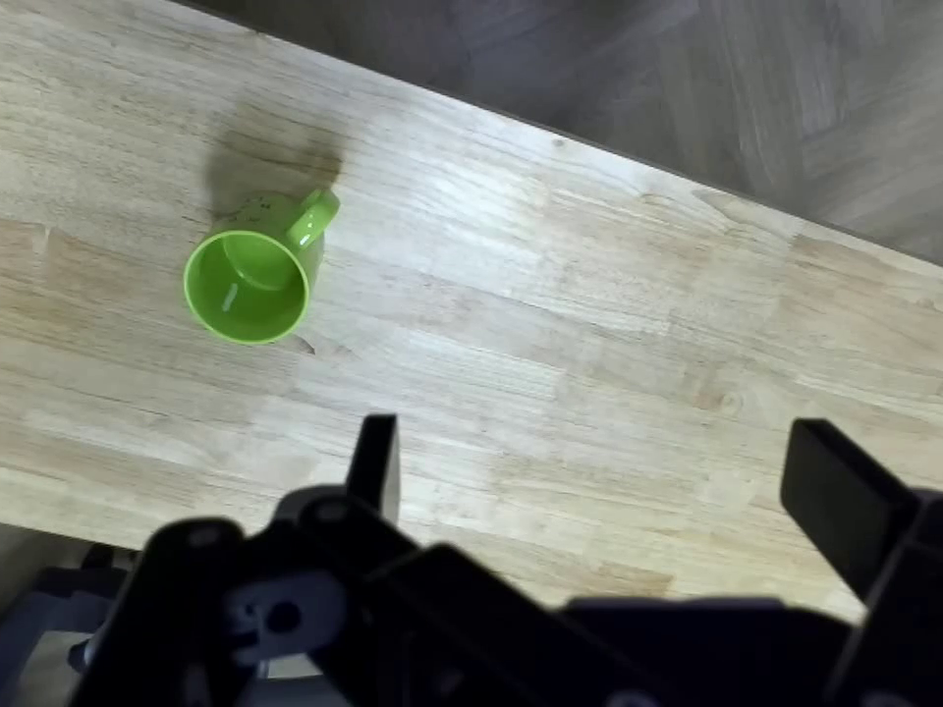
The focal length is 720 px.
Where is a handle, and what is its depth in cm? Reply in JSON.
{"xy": [319, 207], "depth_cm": 49.9}
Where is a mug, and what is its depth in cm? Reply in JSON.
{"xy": [249, 278], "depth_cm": 58.0}
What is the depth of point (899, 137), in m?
1.245
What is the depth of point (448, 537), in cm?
74.3
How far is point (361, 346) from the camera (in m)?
0.630
